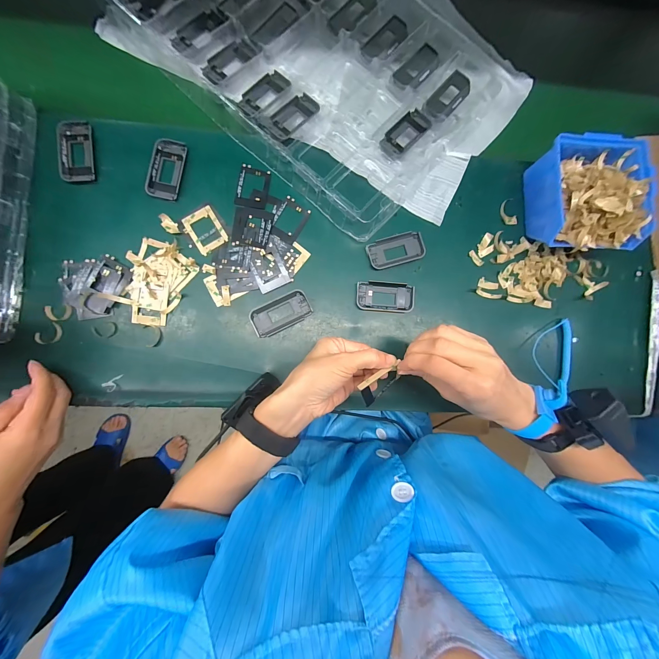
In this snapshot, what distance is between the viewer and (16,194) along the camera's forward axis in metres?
0.323

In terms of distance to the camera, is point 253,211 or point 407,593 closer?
point 407,593

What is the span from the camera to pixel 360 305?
36.3cm

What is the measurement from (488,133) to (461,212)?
142mm

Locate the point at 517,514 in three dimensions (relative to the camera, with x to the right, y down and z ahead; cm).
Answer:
(17.6, 17.4, 26.2)

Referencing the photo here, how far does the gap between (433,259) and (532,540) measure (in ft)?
1.024

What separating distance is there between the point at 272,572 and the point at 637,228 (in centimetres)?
53.5

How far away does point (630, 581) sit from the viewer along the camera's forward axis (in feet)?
0.651

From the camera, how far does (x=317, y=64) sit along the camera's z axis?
1.274 feet

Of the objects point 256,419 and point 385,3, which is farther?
point 385,3

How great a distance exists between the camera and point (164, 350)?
34.4 cm

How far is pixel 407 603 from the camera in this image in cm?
18.2

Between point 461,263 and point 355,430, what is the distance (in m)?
0.298

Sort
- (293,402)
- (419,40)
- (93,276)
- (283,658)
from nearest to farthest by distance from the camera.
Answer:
(283,658)
(293,402)
(93,276)
(419,40)

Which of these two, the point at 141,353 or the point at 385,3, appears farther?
the point at 385,3

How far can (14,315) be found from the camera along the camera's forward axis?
12.91 inches

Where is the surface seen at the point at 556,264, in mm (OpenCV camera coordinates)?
(319, -91, 391)

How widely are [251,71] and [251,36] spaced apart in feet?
0.169

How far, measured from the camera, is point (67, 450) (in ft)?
3.172

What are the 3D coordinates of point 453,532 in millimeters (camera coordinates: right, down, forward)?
(97, 158, 217)

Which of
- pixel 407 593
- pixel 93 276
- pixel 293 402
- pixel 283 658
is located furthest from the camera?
pixel 93 276

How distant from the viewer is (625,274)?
406 mm

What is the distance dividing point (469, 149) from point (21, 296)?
620 millimetres
